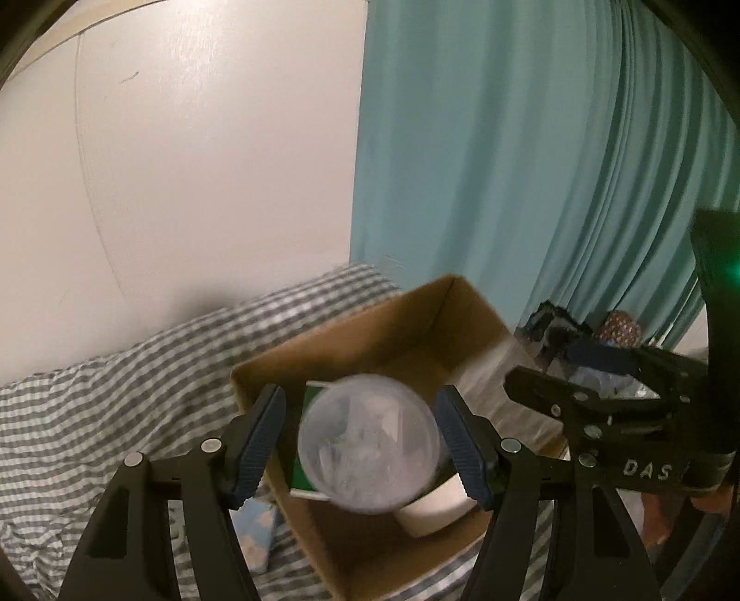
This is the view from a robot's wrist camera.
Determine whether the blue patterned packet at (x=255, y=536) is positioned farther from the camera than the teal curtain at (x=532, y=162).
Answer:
No
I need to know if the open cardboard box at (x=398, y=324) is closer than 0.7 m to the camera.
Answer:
Yes
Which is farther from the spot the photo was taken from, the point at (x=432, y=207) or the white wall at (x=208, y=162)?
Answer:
Looks like the point at (x=432, y=207).
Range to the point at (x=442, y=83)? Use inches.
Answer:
It's roughly 13.8 in from the lens.
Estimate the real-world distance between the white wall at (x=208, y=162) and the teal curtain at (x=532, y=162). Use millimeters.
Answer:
About 729 mm.
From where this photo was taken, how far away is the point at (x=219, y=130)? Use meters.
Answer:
About 0.229 m from the camera.
